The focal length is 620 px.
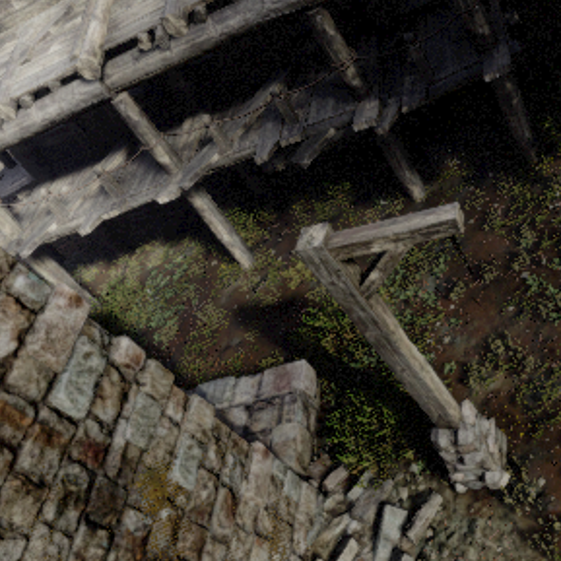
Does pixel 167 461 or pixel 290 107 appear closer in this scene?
pixel 167 461

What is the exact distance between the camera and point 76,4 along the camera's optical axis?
1332 cm

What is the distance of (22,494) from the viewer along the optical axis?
5.62 metres

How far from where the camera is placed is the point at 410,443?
9.34 metres

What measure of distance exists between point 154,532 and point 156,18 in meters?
8.71

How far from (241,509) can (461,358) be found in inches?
163

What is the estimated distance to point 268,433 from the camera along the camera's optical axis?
10355 millimetres

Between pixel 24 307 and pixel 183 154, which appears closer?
pixel 24 307

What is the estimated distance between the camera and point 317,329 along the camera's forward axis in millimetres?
12153

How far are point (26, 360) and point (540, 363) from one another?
6653 millimetres

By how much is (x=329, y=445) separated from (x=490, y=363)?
2.98 meters

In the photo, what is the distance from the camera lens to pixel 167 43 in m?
11.3

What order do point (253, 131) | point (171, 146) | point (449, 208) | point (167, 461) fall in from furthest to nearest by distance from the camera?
point (171, 146) > point (253, 131) > point (167, 461) > point (449, 208)

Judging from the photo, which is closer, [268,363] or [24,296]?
[24,296]

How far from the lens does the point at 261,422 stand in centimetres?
1061

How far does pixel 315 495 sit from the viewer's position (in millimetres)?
9198

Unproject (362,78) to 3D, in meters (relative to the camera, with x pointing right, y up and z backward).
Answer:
(1.51, 3.66, -11.01)

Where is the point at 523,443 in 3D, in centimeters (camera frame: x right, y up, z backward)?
(340, -228, -831)

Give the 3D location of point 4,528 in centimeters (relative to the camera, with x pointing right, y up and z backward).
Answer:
(-208, -193, -543)

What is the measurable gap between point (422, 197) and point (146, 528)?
8399 mm

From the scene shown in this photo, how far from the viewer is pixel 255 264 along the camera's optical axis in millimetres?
14536

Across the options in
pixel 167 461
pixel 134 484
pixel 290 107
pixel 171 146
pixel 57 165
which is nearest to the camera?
pixel 134 484

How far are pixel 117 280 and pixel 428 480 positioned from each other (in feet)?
36.1
